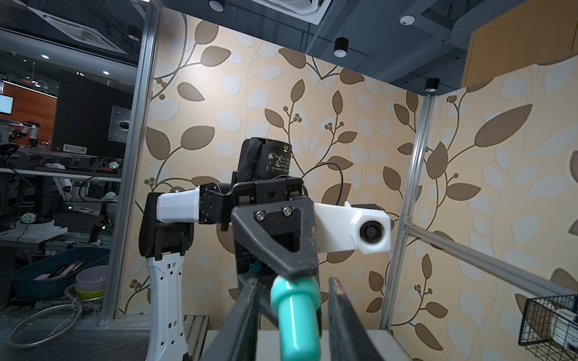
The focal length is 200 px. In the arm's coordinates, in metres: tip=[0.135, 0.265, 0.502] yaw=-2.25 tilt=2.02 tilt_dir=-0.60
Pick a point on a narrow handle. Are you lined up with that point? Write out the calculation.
Narrow handle: at (297, 309)
Where the gripper would land if lowered straight down: (291, 313)
Gap right in the picture: about 0.002 m
Gap up in the picture: about 0.002 m
Picture right, in the arm's axes = (cos(yaw), sin(yaw)) = (cos(-2.25), sin(-2.25)) = (-0.628, -0.778)
Picture up, in the arm's axes = (-sin(yaw), cos(yaw)) = (0.778, -0.628)
Move = gap right * picture right + gap up * picture up = 0.002 * (-0.628, -0.778) + 0.002 * (0.778, -0.628) = (0.000, -0.003) m
New position = tip + move = (0.135, 0.265) + (0.000, -0.003) = (0.135, 0.262) m
Distance to move = sqrt(0.000^2 + (-0.003)^2) = 0.003 m
Lined up (within 0.02 m)? 0.003 < 0.02, so yes
